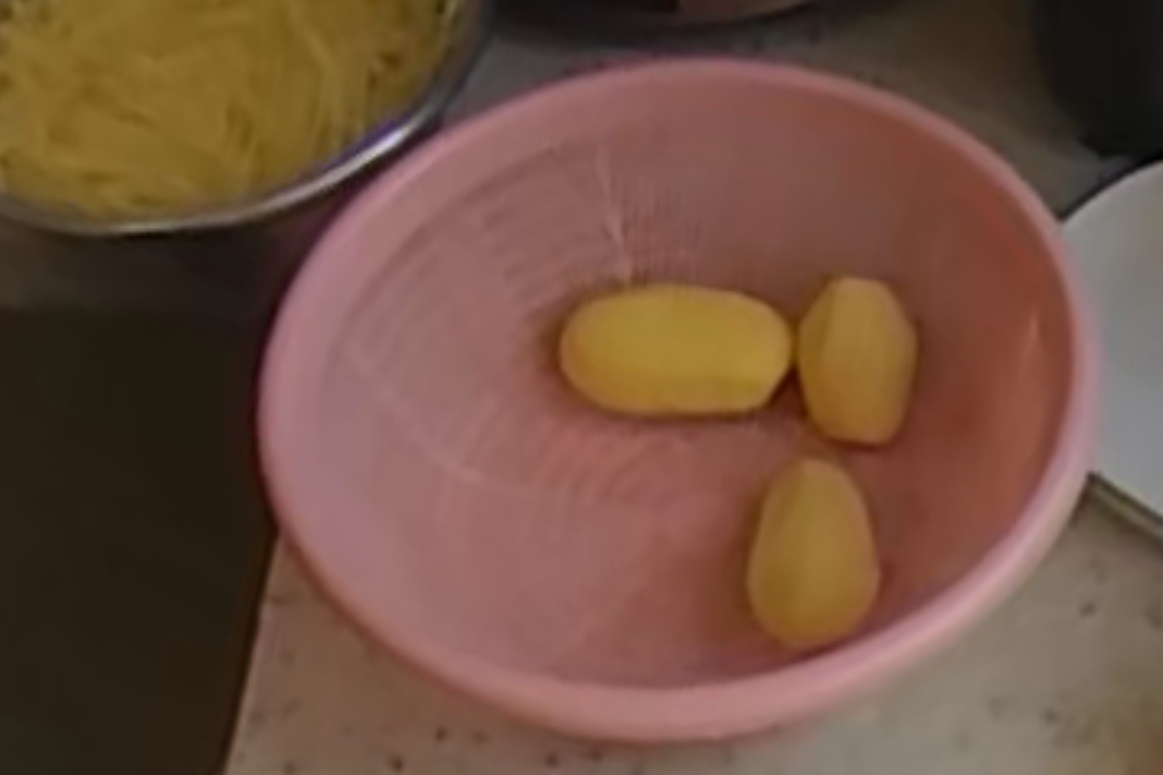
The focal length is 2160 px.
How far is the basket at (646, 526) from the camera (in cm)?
78.8
